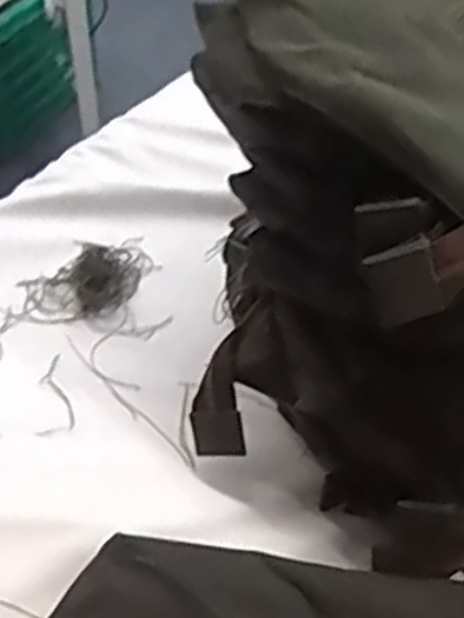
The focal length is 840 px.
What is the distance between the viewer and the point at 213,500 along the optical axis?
0.490 meters

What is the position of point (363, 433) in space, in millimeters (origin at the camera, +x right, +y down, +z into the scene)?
(67, 64, 424)

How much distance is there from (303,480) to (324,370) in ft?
0.305

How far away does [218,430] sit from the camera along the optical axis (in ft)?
1.583

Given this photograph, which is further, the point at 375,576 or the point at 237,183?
the point at 237,183

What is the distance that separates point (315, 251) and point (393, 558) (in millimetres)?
160

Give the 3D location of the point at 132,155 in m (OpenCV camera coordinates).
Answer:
(-0.076, -0.115, 0.693)

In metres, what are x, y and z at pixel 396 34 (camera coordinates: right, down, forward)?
(0.072, -0.116, 0.385)

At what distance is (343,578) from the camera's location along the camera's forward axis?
41.8 cm

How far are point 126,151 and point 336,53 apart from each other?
13.45 inches

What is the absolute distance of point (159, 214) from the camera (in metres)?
0.649

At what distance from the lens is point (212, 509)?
0.486 metres

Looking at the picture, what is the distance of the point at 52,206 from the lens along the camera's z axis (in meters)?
0.640

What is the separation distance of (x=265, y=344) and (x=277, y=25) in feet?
0.542

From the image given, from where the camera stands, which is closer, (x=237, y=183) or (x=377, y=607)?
(x=377, y=607)

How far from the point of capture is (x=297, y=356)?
0.457 meters

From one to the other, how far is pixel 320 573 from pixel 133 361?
8.05 inches

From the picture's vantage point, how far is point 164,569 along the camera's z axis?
0.415 meters

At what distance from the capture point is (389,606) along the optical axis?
1.342 ft

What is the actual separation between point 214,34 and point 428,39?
10.6cm
